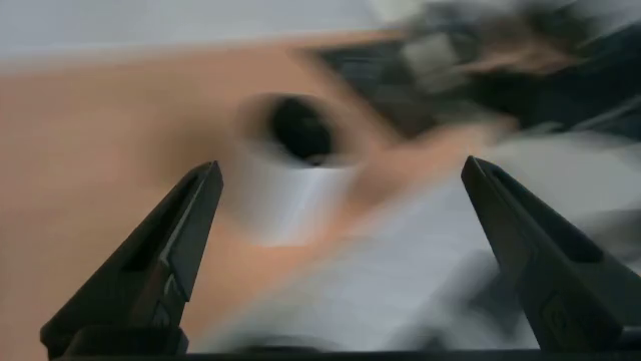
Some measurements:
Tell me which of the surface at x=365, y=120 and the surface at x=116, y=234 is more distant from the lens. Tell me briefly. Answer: Probably the surface at x=365, y=120.
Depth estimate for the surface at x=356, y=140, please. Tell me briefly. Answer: It's roughly 80 centimeters from the lens.
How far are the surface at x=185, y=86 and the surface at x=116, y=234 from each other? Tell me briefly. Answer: The distance is about 36 centimeters.
